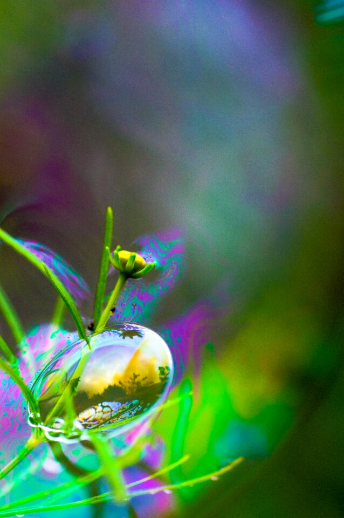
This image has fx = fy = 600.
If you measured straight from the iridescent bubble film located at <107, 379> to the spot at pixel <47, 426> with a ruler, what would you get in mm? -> 13 mm.
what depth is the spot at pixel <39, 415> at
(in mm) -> 103 mm.
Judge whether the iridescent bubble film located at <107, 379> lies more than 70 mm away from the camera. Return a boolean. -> True
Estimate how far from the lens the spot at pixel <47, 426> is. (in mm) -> 103 mm.
